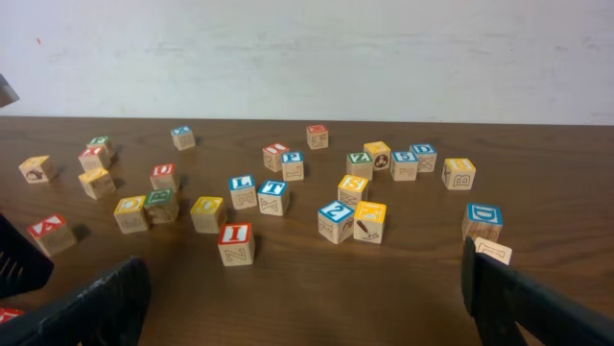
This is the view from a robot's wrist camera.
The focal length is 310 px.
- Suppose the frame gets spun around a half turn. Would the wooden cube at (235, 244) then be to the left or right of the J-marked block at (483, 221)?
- Right
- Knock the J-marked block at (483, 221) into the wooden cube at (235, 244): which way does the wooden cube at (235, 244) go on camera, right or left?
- Left
